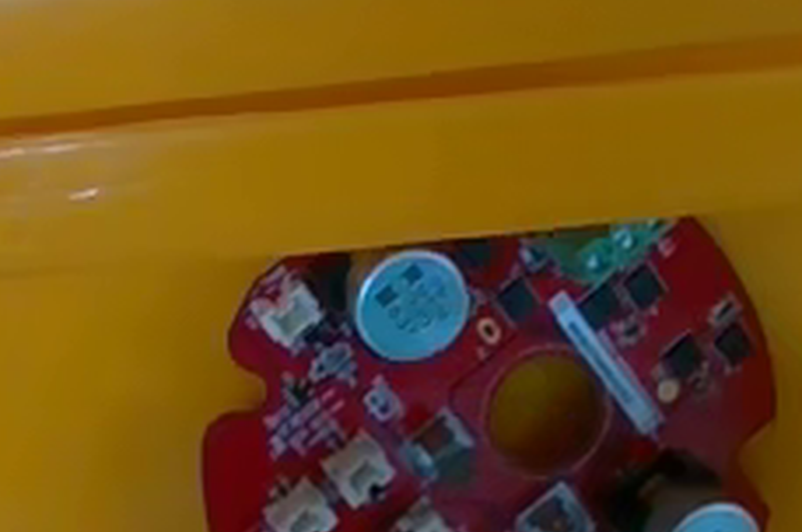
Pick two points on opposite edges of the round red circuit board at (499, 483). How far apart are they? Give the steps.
Actual size ≈ 8.6 cm
Endpoints: (208, 511), (742, 460)
Apparent size = sqrt((742 - 208)^2 + (511 - 460)^2) = 536 px
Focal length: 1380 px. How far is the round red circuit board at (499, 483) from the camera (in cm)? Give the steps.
Depth = focal length * actual size / apparent size = 1380 * 8.6 / 536 = 22.1 cm
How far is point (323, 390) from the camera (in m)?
0.202
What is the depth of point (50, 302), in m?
0.205
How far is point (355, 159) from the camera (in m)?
0.138
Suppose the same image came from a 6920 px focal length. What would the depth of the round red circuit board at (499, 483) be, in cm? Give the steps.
Depth = focal length * actual size / apparent size = 6920 * 8.6 / 536 = 111.0 cm
